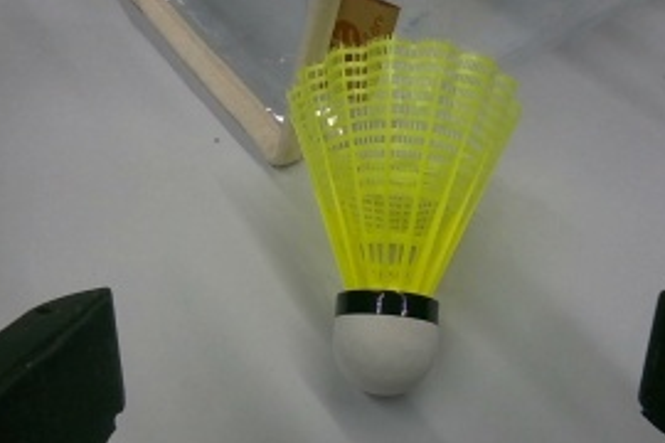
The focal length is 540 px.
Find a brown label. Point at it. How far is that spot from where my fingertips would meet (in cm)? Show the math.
Where the fingertips would meet: pixel (376, 303), depth ≈ 11.2 cm
Brown label: pixel (365, 20), depth ≈ 15.3 cm
Forward = object depth − fingertip depth = 15.3 − 11.2 = 4.1 cm
Right of the fingertips ≈ 0.0 cm
Down from the fingertips ≈ -7.9 cm
Straight-line distance = √(forward² + right² + down²) = √(4.1² + 0.0² + (-7.9)²) = 8.9 cm
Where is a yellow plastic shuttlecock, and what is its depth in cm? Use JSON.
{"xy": [405, 107], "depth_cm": 12.8}
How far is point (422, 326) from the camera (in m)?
0.125
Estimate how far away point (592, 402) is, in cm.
14.2
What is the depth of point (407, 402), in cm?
14.2
